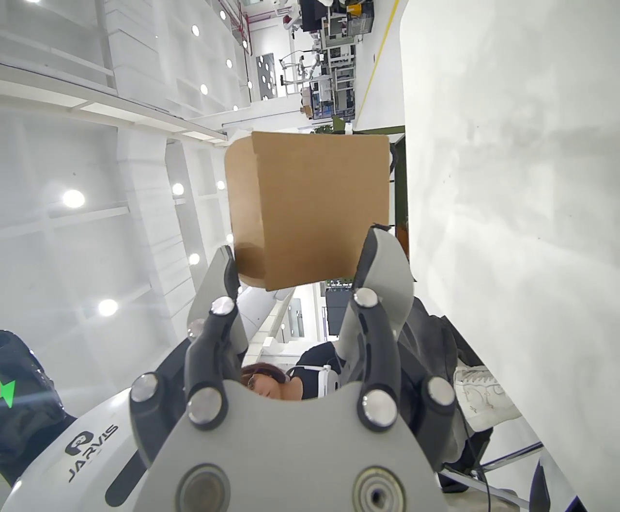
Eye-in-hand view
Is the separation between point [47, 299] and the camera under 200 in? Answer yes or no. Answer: yes
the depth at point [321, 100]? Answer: The camera is separated from point [321, 100] by 161.9 in.
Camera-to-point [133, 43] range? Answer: The distance between the lens and point [133, 43] is 122.3 in.
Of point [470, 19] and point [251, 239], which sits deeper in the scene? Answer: In terms of distance to the camera, between point [470, 19] and point [251, 239] the larger belongs to point [470, 19].
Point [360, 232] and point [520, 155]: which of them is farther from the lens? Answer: Comparing point [520, 155] and point [360, 232], the more distant object is point [520, 155].
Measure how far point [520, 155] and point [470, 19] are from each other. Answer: The vector from point [520, 155] to point [470, 19] has a length of 7.2 in.
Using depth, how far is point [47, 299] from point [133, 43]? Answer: Point [47, 299] and point [133, 43] sit about 146.9 in from each other.
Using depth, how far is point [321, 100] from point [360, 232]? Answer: From point [321, 100] to point [360, 232] it is 189.7 in.
